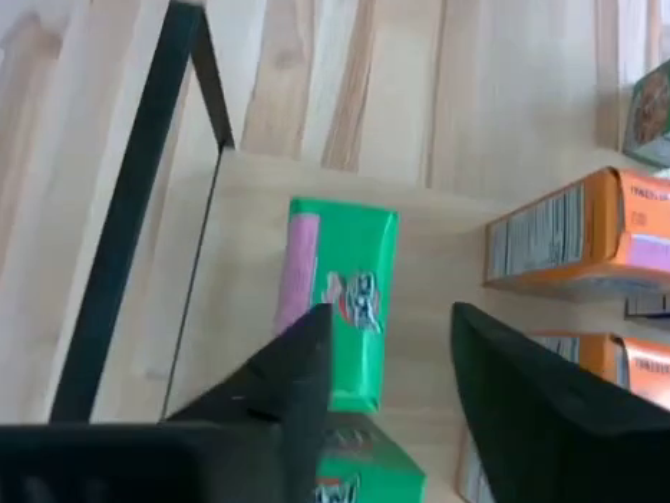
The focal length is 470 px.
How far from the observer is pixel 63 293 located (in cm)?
30.9

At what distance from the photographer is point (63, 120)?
32.8 cm

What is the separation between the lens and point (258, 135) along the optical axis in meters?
0.343

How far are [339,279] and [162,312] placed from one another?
0.193 meters

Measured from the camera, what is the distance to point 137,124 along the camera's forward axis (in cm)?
15.3

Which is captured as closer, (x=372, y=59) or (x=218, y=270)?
(x=218, y=270)

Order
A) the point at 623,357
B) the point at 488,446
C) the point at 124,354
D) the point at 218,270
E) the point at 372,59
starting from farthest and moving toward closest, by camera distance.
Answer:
the point at 372,59, the point at 124,354, the point at 218,270, the point at 623,357, the point at 488,446

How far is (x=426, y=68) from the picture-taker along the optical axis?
37.1 centimetres

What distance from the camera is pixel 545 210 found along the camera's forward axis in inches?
9.12

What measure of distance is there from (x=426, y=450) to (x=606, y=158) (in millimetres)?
280

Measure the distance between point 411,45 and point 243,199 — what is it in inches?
7.81

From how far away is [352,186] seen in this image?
0.974 ft

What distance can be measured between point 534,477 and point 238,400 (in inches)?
1.74

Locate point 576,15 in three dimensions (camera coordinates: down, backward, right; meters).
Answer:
(-0.210, -0.399, 0.214)

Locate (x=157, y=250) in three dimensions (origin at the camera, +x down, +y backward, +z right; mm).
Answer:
(0, -321, -119)

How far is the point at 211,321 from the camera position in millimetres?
273

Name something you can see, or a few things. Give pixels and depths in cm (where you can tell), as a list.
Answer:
- green box [339,303]
- orange boxes [627,239]: 18.0 cm

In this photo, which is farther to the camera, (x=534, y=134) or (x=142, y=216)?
(x=534, y=134)
